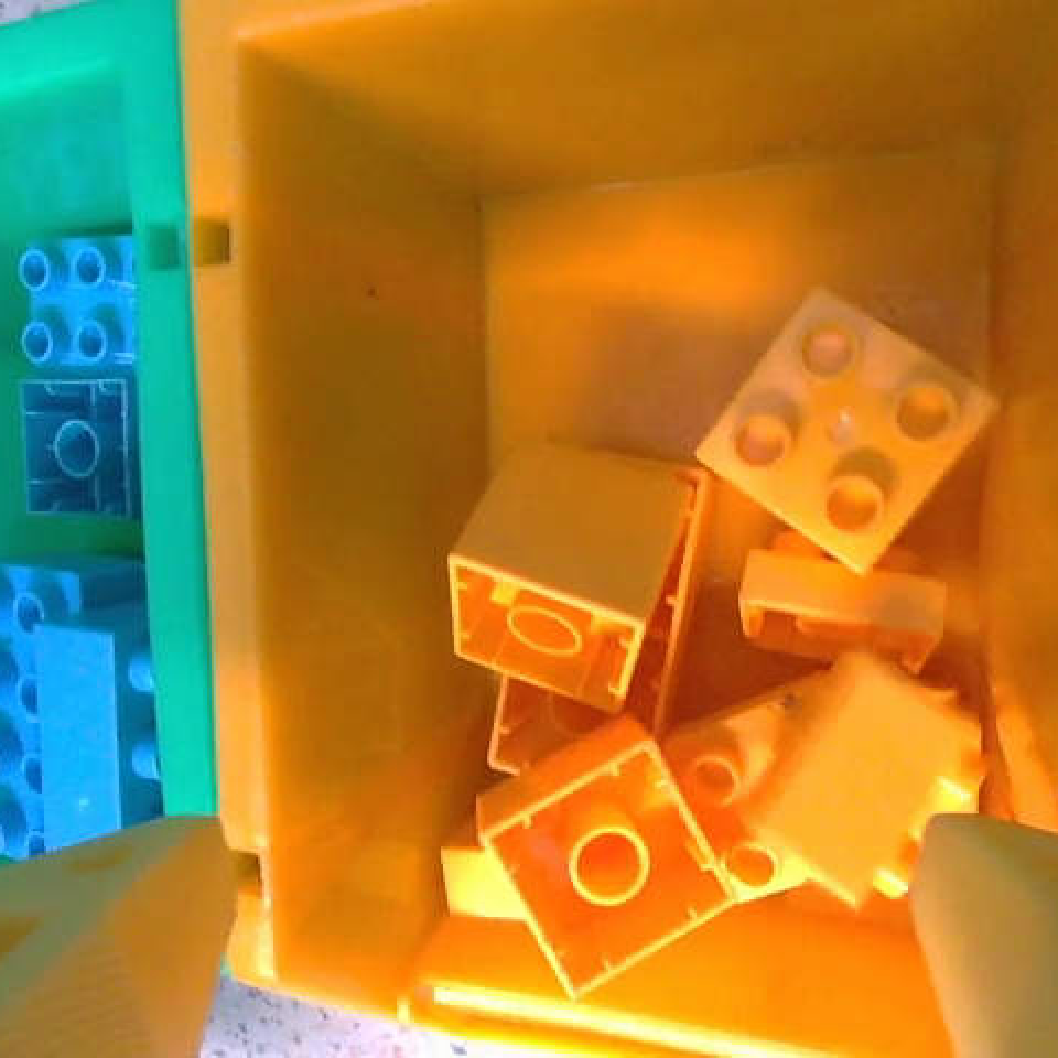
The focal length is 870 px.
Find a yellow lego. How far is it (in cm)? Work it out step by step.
Location: (851, 419)
Edge pixels: (783, 516), (910, 341)
Span in pixels = √((910 − 783)² + (516 − 341)²) = 216 px
True span ≈ 3.1 cm
Distance from the camera = focal length × true span ÷ span in pixels = 870 × 3.1 ÷ 216 = 12.5 cm
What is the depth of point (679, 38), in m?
0.112
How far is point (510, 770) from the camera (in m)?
0.164
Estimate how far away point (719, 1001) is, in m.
0.145
